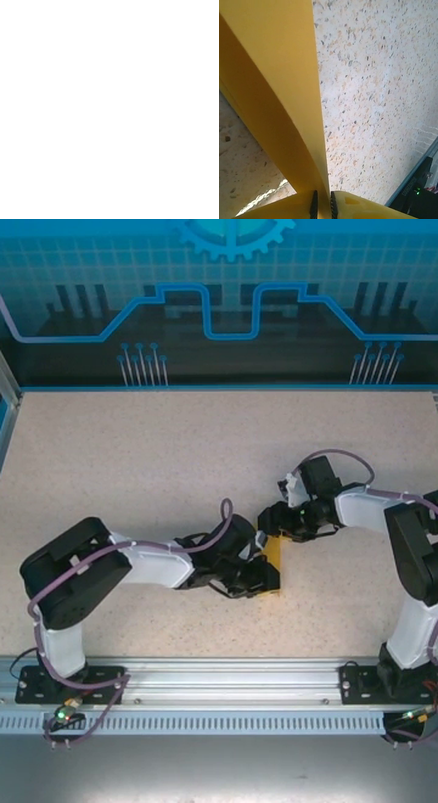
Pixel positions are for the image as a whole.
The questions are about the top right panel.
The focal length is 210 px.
The sideways correction needed to align the end effector with the sheet at column 274, row 78 is 1.5 cm left.
Judging by eye, the sheet at column 274, row 78 is 6.1 cm from the camera.
